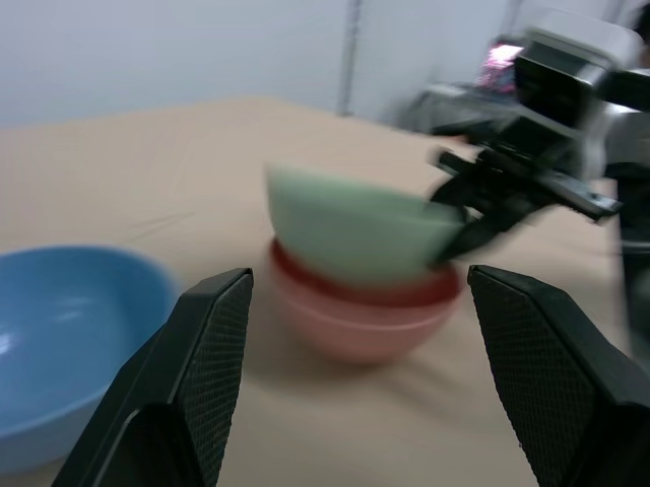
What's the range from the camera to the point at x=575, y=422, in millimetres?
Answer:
Approximately 61 mm.
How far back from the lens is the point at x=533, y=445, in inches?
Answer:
Approximately 2.8 in.
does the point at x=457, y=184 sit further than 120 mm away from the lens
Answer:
Yes.
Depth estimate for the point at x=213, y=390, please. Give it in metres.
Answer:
Approximately 0.070 m.
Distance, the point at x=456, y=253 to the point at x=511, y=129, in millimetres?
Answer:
Approximately 87 mm.
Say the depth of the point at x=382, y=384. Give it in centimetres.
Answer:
Approximately 25.2 cm.
